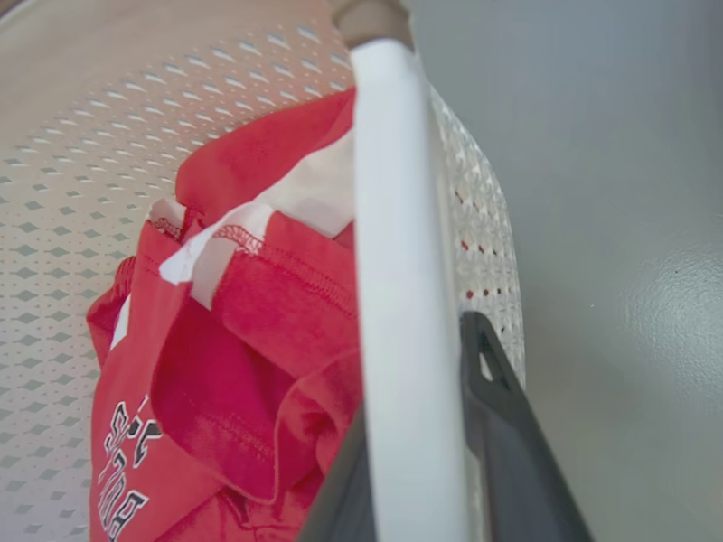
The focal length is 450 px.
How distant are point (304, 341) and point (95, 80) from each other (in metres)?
0.129

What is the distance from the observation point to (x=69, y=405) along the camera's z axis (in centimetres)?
24.9

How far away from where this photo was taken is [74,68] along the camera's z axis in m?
0.171

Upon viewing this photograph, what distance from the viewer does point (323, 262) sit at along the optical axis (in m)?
0.146

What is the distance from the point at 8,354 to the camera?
0.238m

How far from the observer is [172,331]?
0.154m

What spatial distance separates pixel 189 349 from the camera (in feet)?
0.507

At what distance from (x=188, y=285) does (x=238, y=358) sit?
1.14 inches

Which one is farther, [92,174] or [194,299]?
[92,174]

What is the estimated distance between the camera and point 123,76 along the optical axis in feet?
0.586

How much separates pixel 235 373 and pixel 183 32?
0.117 m

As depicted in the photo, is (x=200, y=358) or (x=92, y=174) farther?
(x=92, y=174)

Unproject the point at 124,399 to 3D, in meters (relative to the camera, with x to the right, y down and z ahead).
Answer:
(-0.092, 0.051, 0.182)

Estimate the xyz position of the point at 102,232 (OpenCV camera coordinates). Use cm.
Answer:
(-13.6, -2.0, 25.2)

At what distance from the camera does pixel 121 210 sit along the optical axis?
249 millimetres

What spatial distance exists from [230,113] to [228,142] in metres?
0.013

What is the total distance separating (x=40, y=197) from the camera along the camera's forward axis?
230 mm

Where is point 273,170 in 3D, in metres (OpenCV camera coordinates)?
(-0.033, -0.039, 0.179)

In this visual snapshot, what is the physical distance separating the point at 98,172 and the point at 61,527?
168mm

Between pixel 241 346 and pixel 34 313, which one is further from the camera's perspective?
pixel 34 313
